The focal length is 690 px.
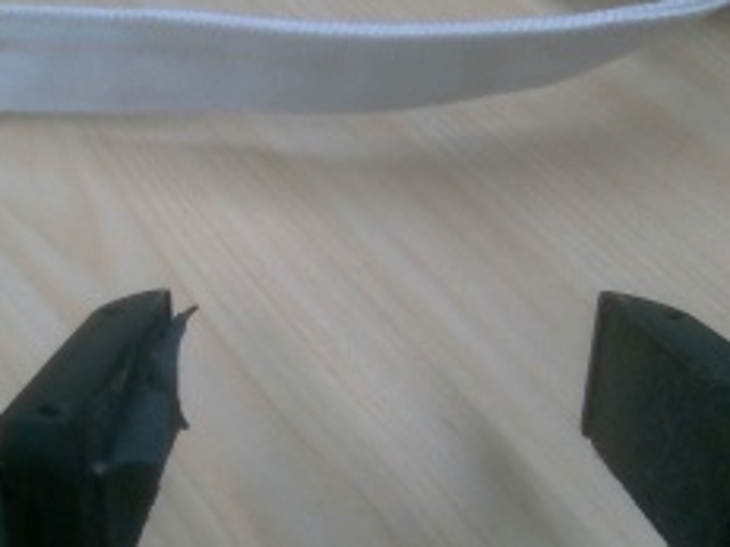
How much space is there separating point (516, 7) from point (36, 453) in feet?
0.55

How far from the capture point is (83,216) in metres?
0.15

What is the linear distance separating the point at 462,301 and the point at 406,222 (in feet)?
0.07

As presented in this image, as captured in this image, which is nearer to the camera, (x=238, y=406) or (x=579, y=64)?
(x=238, y=406)

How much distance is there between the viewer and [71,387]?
0.07 metres

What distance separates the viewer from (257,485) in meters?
0.12

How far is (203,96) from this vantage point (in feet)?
0.50

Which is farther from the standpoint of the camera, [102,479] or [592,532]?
[592,532]

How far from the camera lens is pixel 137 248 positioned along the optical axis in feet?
0.47

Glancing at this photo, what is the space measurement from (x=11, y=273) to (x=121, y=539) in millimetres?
90

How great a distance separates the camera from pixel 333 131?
6.39 inches

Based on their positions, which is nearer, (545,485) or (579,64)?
(545,485)

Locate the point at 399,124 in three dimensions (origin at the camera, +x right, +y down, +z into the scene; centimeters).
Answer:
(0.8, -3.5, 16.5)

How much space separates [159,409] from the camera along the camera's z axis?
79 millimetres

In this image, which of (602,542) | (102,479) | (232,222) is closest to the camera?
(102,479)

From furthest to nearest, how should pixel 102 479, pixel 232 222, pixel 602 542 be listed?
pixel 232 222 → pixel 602 542 → pixel 102 479

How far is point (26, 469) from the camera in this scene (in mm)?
62

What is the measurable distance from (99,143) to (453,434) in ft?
0.33

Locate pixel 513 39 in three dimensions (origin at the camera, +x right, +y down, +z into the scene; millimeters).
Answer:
(30, -48, 143)

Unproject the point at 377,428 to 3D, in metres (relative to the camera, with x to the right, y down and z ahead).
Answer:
(0.002, 0.029, 0.130)

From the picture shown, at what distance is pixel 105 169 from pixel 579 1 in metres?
0.13

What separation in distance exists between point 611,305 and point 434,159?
7.7 cm

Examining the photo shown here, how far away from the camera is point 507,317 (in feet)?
0.47
